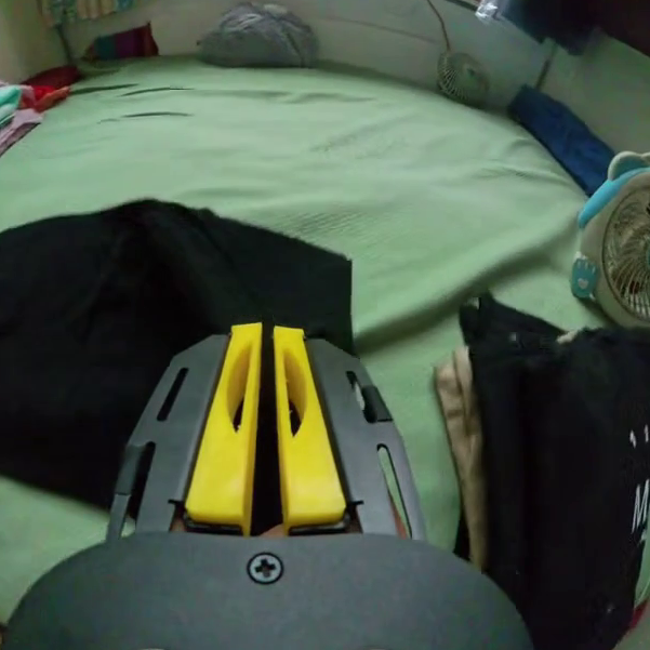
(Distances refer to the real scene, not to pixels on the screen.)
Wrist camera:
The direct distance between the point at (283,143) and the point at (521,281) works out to 46.9cm.
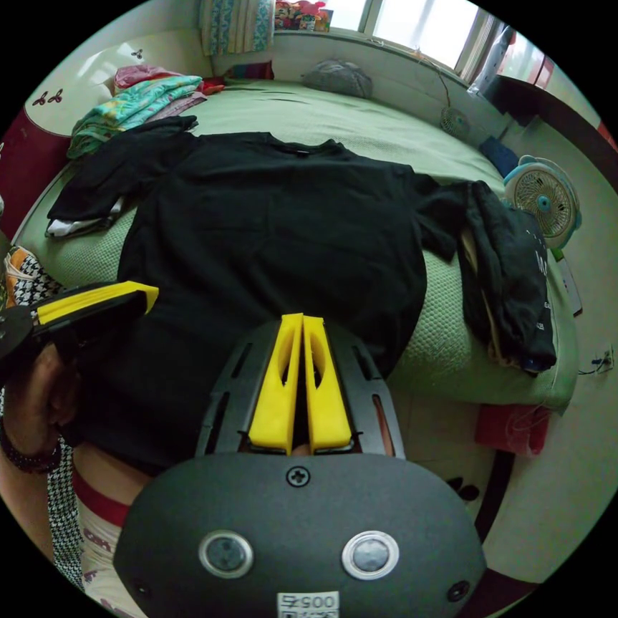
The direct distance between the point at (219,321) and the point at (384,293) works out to 20.6cm.
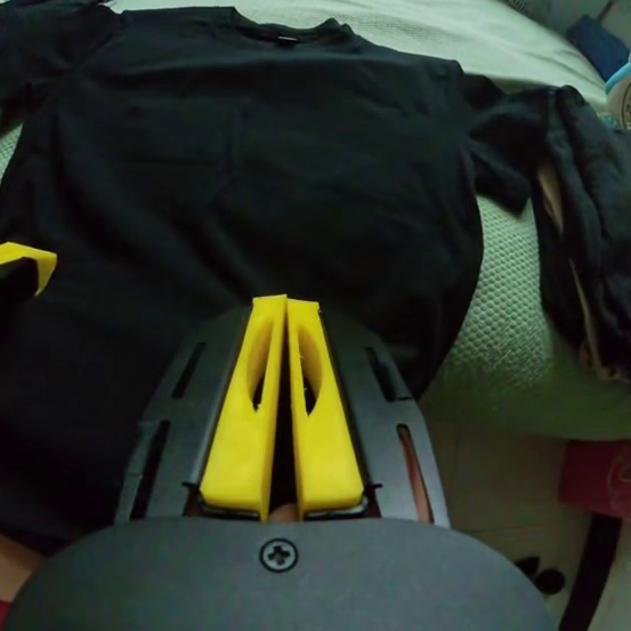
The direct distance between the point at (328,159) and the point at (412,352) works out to 18.3cm.
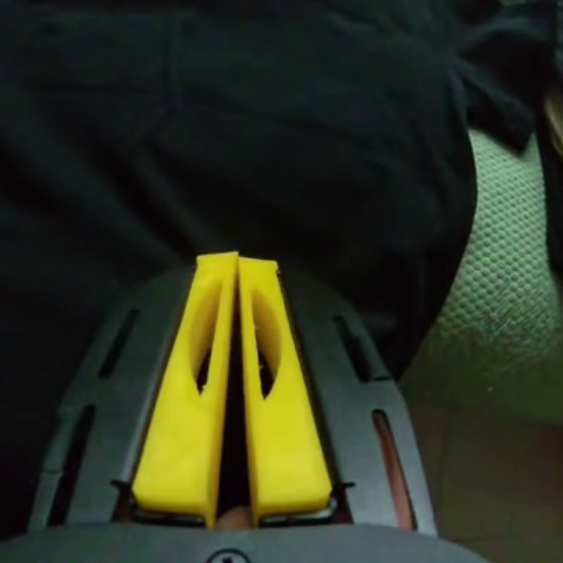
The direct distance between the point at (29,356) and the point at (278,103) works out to 23.3cm.
